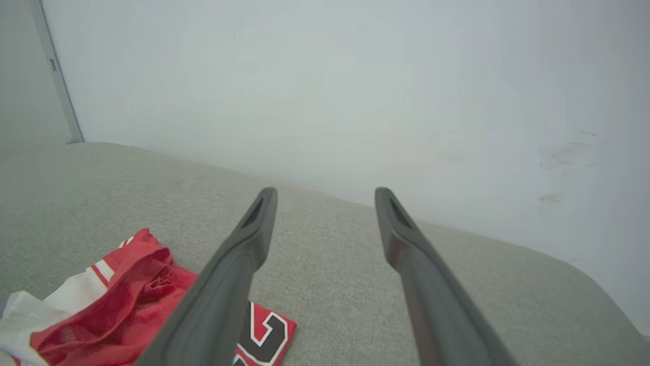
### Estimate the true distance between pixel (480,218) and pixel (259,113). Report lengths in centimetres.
60.4cm.

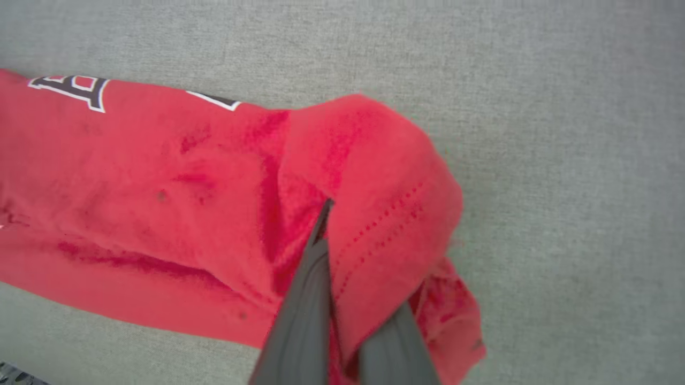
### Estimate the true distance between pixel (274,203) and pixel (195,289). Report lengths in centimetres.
6.9cm.

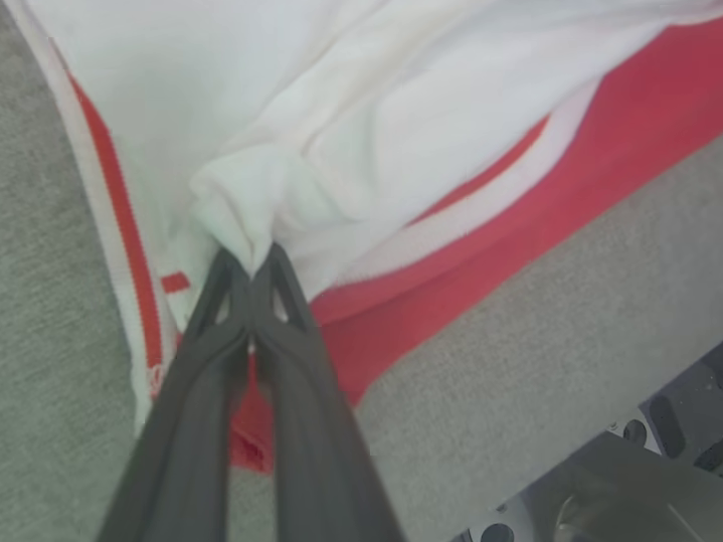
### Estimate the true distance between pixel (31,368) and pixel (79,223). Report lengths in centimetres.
3.4cm.

